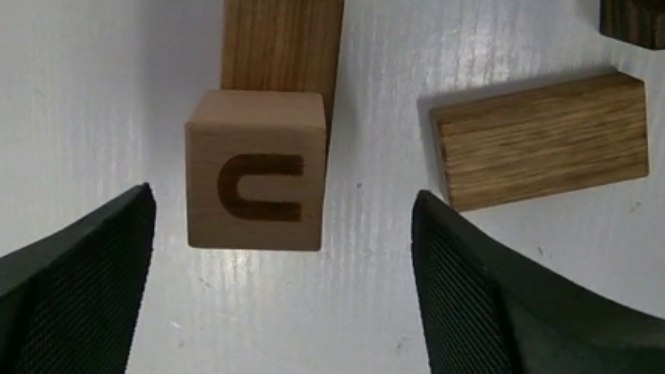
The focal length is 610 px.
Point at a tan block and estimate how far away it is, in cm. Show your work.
Location: (256, 144)
Edges: (253, 249), (257, 93)
Size in pixels = √((257 − 253)² + (249 − 93)²) = 156 px
Actual size ≈ 3.6 cm
Depth = focal length × actual size ÷ size in pixels = 610 × 3.6 ÷ 156 = 14.1 cm
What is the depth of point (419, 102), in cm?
18.6
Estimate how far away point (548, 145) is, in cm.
17.5
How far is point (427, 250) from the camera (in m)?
0.126
